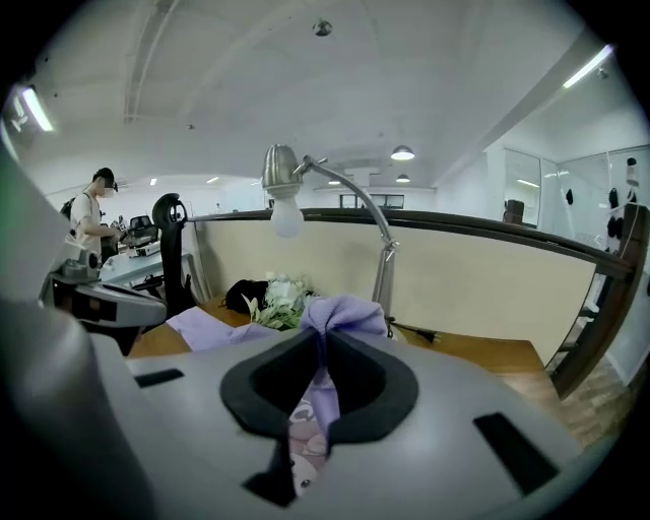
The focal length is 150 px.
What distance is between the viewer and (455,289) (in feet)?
0.926

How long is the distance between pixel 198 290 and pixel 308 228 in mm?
1284

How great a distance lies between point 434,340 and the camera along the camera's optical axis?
0.292 metres

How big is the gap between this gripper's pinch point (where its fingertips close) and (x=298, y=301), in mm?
250

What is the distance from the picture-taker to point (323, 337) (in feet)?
0.333

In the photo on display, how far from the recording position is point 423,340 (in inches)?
11.77

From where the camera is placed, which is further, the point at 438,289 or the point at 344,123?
the point at 344,123

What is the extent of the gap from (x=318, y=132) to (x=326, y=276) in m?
4.397

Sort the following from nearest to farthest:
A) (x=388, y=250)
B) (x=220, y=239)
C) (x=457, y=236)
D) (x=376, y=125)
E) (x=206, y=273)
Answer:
(x=388, y=250) < (x=457, y=236) < (x=220, y=239) < (x=206, y=273) < (x=376, y=125)

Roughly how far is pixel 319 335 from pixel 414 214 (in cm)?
34.6

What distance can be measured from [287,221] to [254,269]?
46.6 cm

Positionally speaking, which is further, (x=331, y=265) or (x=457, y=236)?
(x=331, y=265)

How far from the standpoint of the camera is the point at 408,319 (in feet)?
1.143

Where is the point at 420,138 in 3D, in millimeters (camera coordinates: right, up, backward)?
(2327, 2773, -2821)

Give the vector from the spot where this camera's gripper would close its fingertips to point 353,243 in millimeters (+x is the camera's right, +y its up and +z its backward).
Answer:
(80, 78, -269)

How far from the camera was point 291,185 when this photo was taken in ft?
0.603

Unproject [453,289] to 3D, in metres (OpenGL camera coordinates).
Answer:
(0.294, -0.084, -0.284)

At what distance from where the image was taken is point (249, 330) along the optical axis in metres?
0.283

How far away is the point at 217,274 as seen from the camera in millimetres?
792

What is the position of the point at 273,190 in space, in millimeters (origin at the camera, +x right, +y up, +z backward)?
(-66, 82, -185)

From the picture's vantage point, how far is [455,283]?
11.04 inches

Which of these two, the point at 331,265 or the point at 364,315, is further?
the point at 331,265

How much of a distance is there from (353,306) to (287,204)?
0.157 meters

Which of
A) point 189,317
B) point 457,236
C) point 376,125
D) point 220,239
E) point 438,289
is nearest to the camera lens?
point 457,236

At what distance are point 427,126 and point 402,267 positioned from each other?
403.1 centimetres

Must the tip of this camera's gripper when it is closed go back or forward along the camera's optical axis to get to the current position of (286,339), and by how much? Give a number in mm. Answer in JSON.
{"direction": "back", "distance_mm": 24}

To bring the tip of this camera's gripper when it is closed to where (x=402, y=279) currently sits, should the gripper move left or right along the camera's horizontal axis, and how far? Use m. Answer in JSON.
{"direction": "right", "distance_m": 0.192}
